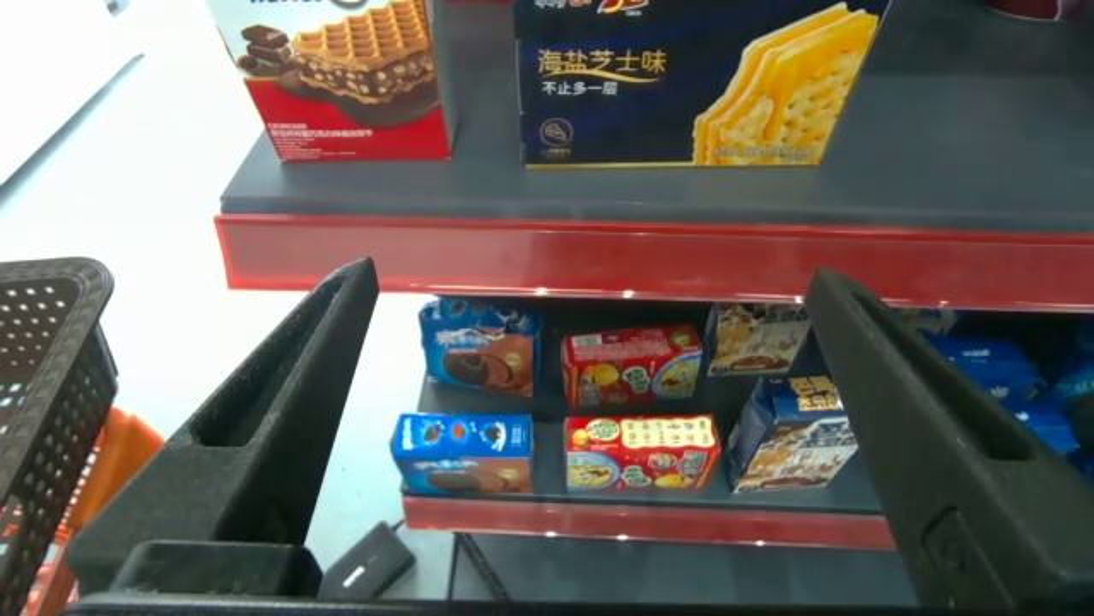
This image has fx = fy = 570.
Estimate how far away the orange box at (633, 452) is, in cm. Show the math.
True size ≈ 14.8 cm
Opposite edges: (567, 454), (720, 451)
Apparent size = √((720 − 567)² + (454 − 451)²) = 153 px
Distance = focal length × true size / apparent size = 570 × 14.8 / 153 = 55.1 cm
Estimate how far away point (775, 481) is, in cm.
57.5
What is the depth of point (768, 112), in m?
0.28
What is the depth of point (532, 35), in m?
0.25
